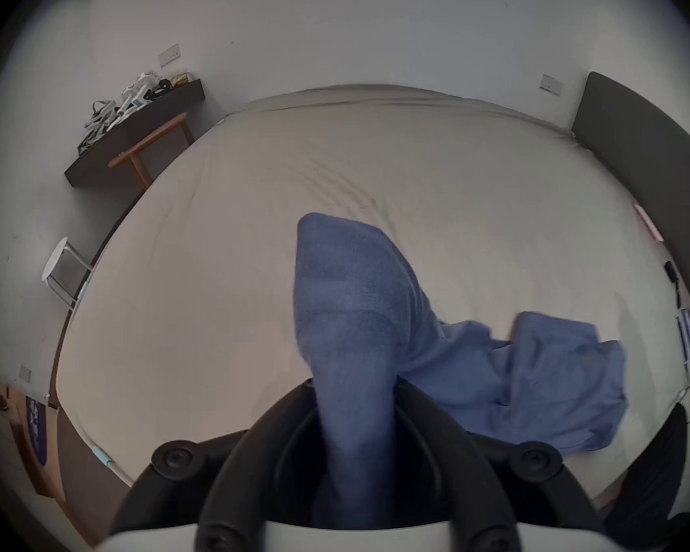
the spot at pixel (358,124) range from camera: 591 mm
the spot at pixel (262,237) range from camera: 350 mm
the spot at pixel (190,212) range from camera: 413 mm
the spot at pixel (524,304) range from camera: 253 mm
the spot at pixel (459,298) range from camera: 269 mm
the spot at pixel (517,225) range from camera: 334 mm
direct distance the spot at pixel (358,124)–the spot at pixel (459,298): 595 mm
